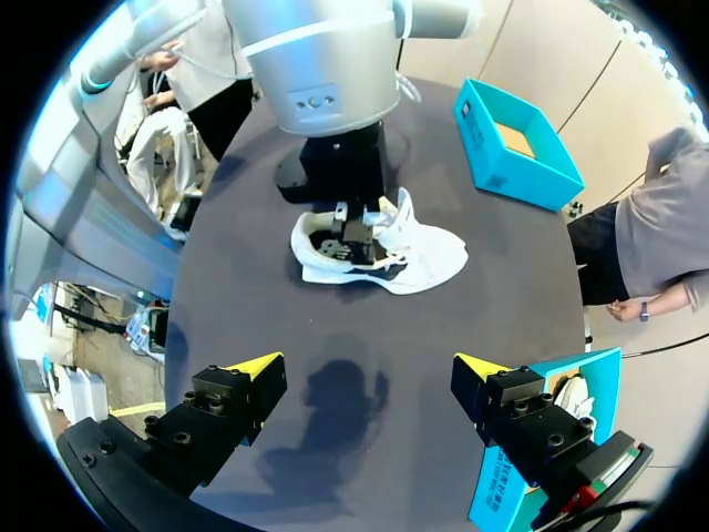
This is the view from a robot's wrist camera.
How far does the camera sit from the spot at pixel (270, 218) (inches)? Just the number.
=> 16.6
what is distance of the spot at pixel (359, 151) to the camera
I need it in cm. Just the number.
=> 15.7
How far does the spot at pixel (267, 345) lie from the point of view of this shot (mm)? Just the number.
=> 349
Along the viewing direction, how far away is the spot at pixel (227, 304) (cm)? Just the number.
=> 36.2
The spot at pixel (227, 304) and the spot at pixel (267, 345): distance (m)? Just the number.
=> 0.108
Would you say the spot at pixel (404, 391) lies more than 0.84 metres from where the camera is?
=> nope
